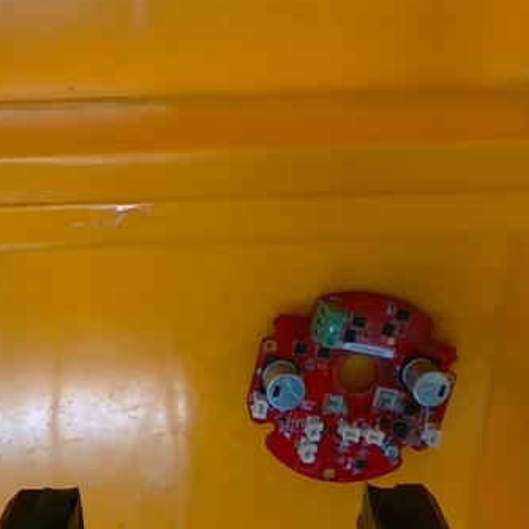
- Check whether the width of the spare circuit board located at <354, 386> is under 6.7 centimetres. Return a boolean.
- False
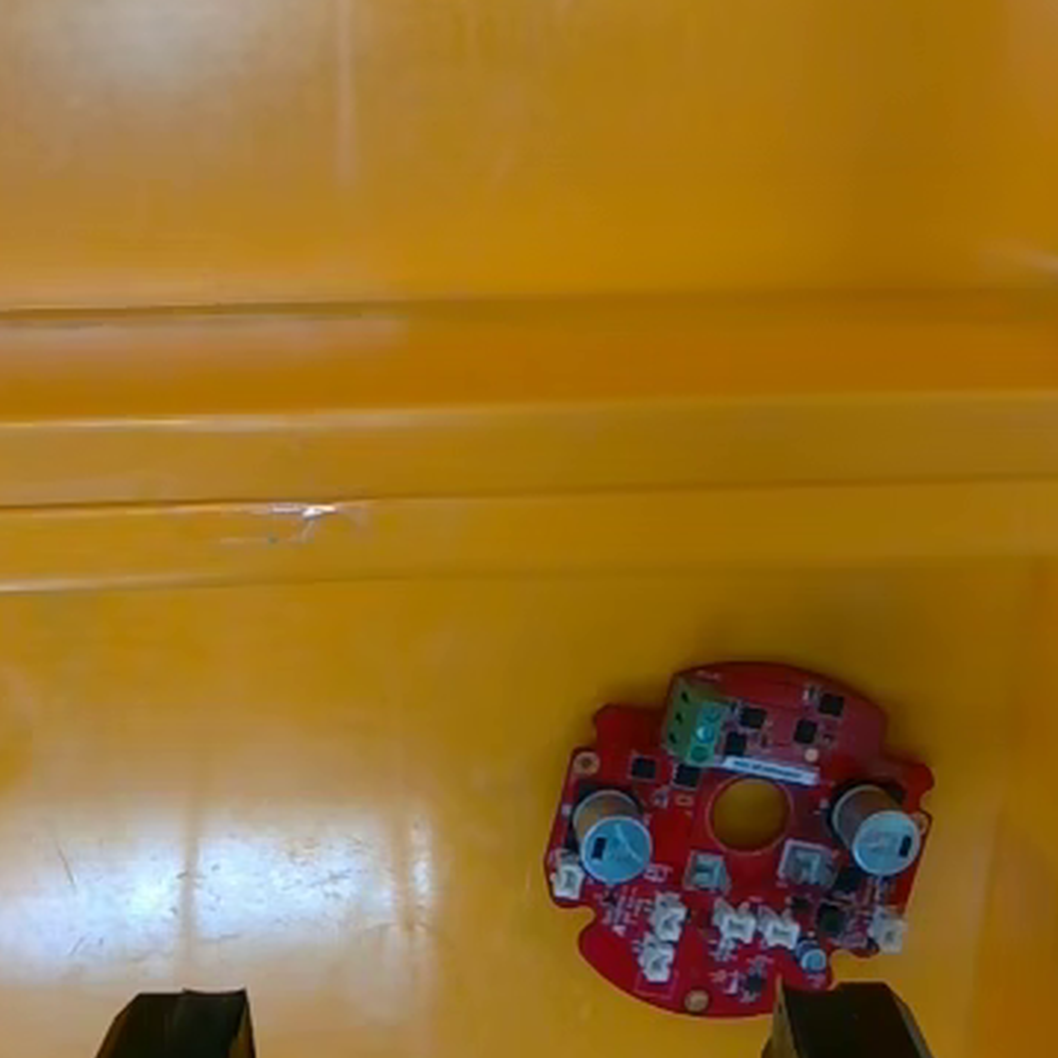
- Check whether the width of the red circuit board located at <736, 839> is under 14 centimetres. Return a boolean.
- True
